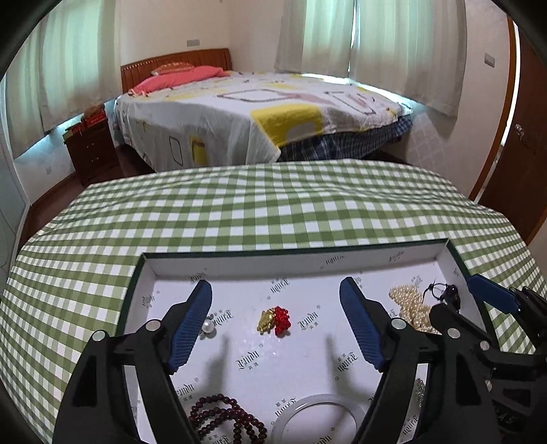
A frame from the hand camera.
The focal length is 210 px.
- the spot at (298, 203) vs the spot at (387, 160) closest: The spot at (298, 203).
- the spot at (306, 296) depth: 0.179 m.
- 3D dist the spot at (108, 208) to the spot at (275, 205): 0.274 m.
